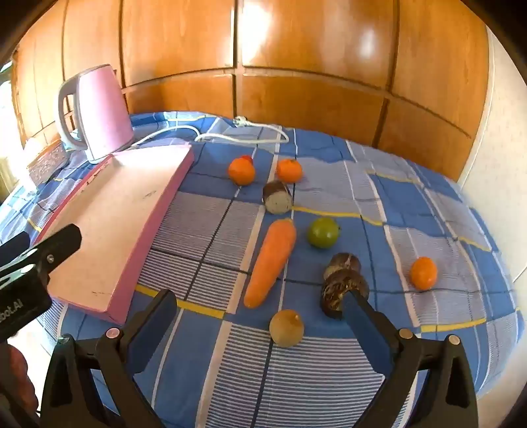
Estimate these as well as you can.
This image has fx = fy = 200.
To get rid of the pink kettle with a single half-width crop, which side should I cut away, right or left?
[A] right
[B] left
B
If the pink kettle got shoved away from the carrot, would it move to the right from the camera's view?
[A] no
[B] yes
A
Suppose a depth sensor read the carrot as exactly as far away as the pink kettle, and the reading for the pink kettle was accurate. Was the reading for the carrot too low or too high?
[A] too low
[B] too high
B
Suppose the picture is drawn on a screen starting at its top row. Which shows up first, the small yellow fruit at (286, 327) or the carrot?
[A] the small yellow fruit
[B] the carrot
B
